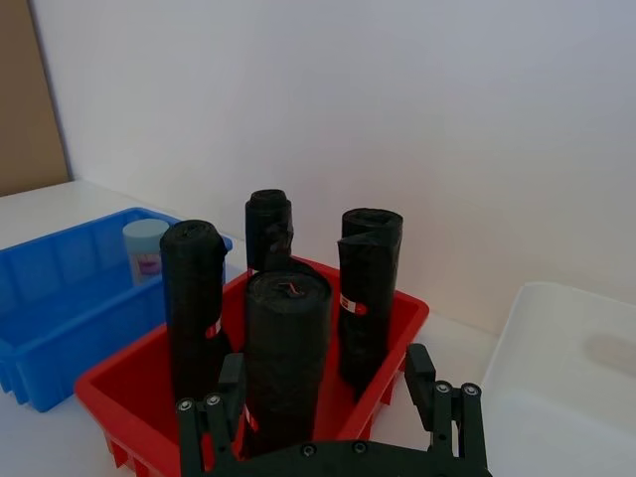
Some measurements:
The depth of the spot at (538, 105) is 13.6 in.
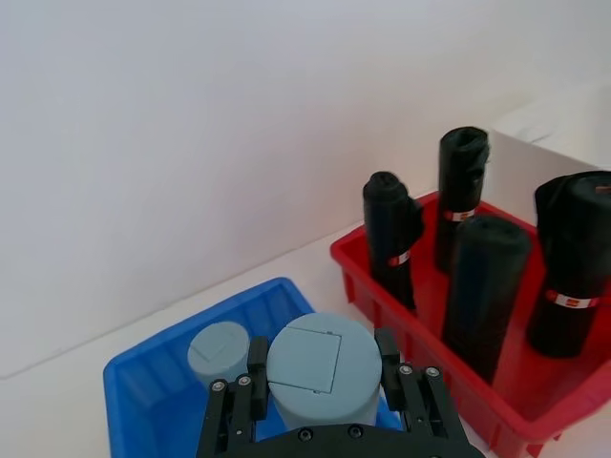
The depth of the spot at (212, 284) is 18.5 in.
